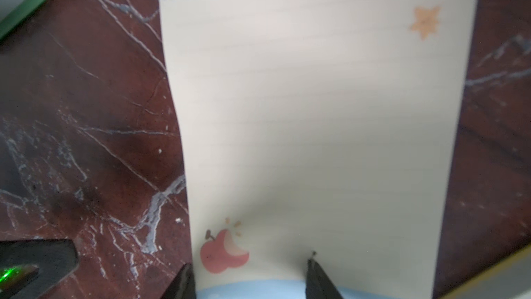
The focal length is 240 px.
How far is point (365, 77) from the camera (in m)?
0.078
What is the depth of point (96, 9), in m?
0.106
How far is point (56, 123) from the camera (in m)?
0.130
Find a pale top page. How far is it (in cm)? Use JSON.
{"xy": [316, 74], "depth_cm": 8.1}
